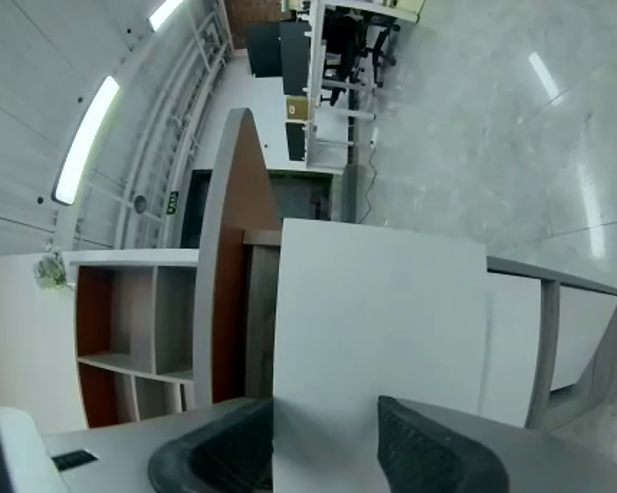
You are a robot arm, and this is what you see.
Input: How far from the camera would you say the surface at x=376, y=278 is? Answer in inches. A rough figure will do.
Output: Approx. 4 in
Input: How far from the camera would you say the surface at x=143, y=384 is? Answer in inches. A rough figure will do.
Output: Approx. 15 in
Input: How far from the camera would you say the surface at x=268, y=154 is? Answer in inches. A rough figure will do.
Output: Approx. 146 in
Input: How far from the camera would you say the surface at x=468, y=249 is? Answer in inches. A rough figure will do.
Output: Approx. 4 in
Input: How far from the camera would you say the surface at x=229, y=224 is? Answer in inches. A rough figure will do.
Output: Approx. 5 in
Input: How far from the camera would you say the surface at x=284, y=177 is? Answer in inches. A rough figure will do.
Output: Approx. 146 in
